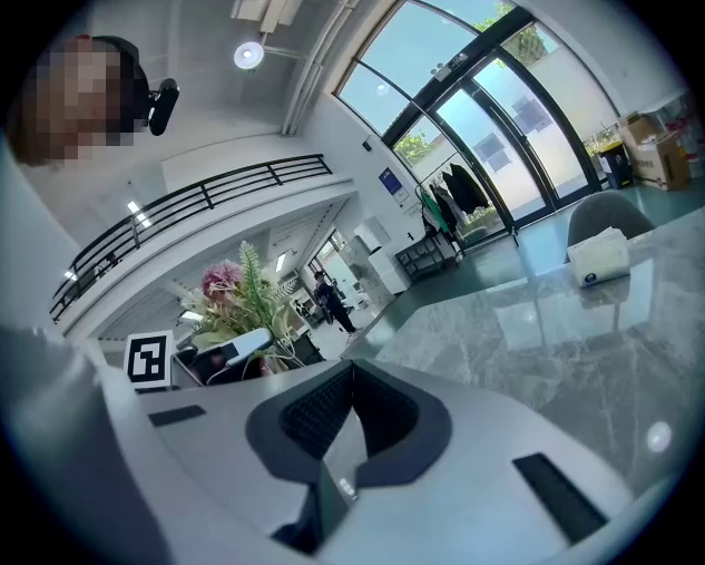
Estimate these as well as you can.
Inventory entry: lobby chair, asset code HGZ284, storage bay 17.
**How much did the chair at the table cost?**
Can't tell from the photo.

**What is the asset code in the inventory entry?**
HGZ284

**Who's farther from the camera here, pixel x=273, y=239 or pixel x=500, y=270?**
Pixel x=273, y=239 is the more distant one.

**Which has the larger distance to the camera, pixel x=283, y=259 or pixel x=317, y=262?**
Pixel x=317, y=262, by depth.

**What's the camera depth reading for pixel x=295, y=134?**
Close to 3.57 metres.

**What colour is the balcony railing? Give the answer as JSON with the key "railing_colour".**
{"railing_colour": "black"}

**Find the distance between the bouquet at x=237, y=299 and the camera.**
Maybe 0.22 metres.

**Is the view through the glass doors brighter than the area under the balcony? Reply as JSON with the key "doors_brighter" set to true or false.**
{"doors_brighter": true}

